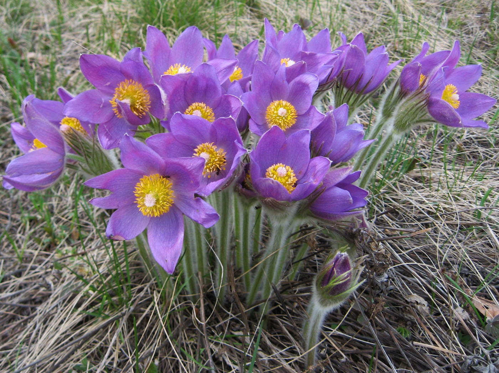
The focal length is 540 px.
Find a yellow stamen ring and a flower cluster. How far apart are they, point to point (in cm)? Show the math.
Yellow stamen ring: at (153, 195), depth ≈ 23.1 cm
Flower cluster: at (226, 128), depth ≈ 22.5 cm
Difference across the image ≈ 4.2 cm
Depth difference = 23.1 - 22.5 = 0.6 cm
Total distance = √(difference across the image² + depth difference²) = √(4.2² + 0.6²) = 4.2 cm
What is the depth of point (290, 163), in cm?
23.5
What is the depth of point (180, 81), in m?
0.23
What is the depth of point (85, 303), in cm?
31.2
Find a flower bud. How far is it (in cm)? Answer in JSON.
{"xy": [335, 281], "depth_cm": 22.9}
